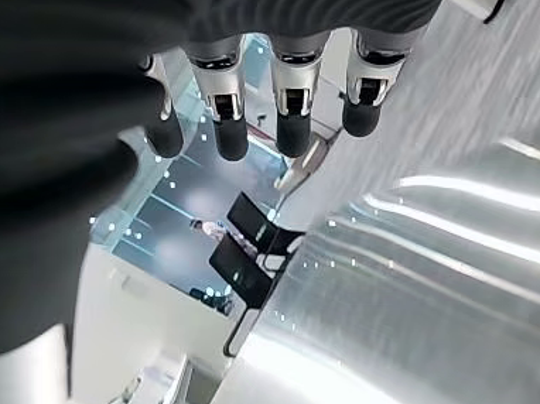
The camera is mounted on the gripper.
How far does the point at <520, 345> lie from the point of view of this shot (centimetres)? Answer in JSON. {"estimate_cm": 13}
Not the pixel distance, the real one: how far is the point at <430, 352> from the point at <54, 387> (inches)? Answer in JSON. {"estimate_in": 7}
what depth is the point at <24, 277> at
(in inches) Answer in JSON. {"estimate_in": 2}
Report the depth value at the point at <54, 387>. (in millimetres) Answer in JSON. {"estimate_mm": 71}
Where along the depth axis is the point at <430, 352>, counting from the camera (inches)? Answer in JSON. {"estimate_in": 9}
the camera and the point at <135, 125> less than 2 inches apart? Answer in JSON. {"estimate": false}
